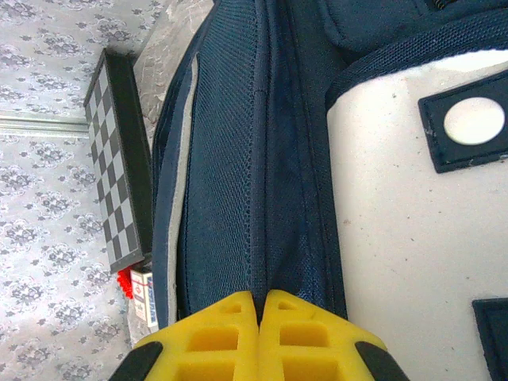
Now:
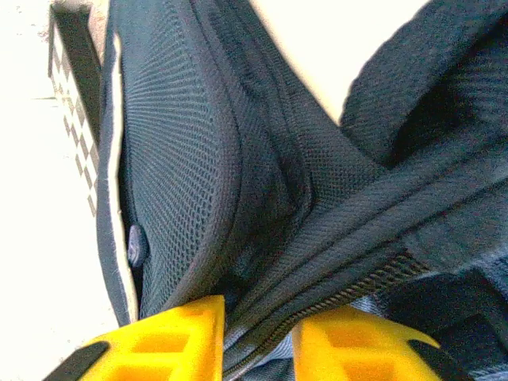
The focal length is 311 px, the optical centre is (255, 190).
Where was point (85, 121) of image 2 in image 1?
[119, 152]
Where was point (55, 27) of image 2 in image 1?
[104, 65]
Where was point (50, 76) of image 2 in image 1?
[85, 105]
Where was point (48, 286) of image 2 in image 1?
[49, 307]
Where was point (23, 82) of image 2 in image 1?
[58, 107]
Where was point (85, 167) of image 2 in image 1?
[108, 194]
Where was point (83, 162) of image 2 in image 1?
[107, 188]
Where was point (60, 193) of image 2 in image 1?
[74, 214]
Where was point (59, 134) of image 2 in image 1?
[81, 158]
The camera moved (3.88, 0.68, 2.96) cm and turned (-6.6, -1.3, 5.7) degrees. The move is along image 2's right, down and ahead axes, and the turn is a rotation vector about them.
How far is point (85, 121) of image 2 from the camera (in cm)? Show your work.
Same point in image 1: (119, 152)
Lens distortion: small
Without the rotation = (119, 152) rotated by (6.6, 1.3, -5.7) degrees = (120, 129)
Parallax in x = 120 − 85 = 35 px
Pixels from centre = 120 − 255 = -135 px
Depth = (focal length × move right − pixels from centre × move ahead) ÷ parallax = (311 × 3.88 − (-135) × 2.96) ÷ 35 = (1206.68 − (-399.6)) ÷ 35 = 1606.28 ÷ 35 = 45.9 cm
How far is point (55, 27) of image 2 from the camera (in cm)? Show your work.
Same point in image 1: (104, 65)
Lens distortion: small
Without the rotation = (104, 65) rotated by (6.6, 1.3, -5.7) degrees = (91, 39)
Parallax in x = 91 − 55 = 36 px
Pixels from centre = 91 − 255 = -164 px
Depth = (focal length × move right − pixels from centre × move ahead) ÷ parallax = (311 × 3.88 − (-164) × 2.96) ÷ 36 = (1206.68 − (-485.44)) ÷ 36 = 1692.12 ÷ 36 = 47.0 cm
